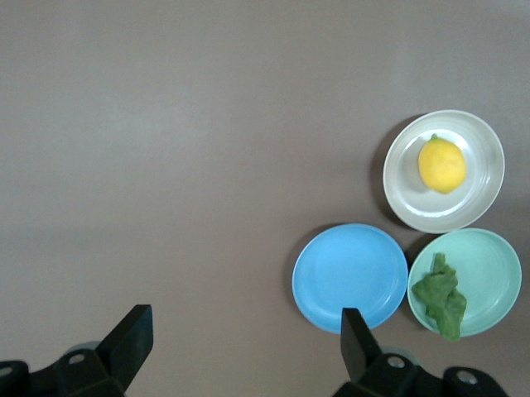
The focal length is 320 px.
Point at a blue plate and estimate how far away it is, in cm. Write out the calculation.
Pixel: (352, 266)
Opposite edges: (292, 286), (406, 268)
Apparent span = √((406 − 292)² + (286 − 268)²) = 115 px
Real span ≈ 19.5 cm
Depth = focal length × real span / apparent span = 320 × 19.5 / 115 = 54.3 cm
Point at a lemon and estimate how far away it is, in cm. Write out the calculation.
Pixel: (440, 159)
Opposite edges: (419, 154), (464, 177)
Apparent span = √((464 − 419)² + (177 − 154)²) = 51 px
Real span ≈ 7.2 cm
Depth = focal length × real span / apparent span = 320 × 7.2 / 51 = 45.2 cm
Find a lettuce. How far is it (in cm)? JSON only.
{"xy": [436, 291], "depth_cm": 54.4}
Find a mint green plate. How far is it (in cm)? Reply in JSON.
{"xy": [486, 264], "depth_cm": 55.7}
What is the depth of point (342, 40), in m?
0.499
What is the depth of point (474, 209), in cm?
53.0
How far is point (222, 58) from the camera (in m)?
0.500
